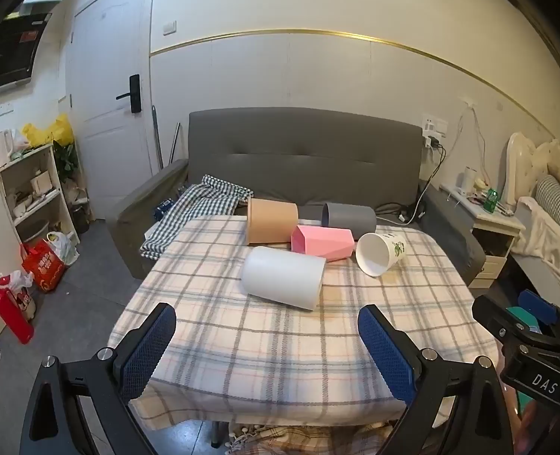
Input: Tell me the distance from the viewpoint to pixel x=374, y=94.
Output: 927 mm.
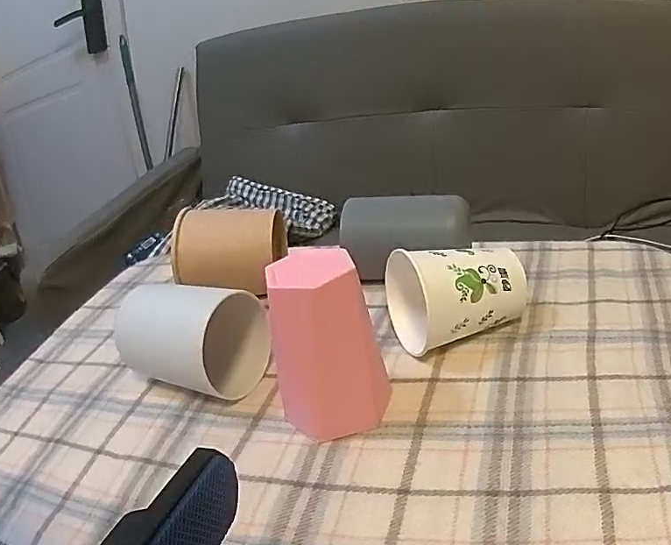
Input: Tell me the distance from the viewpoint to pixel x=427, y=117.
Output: 1031 mm.
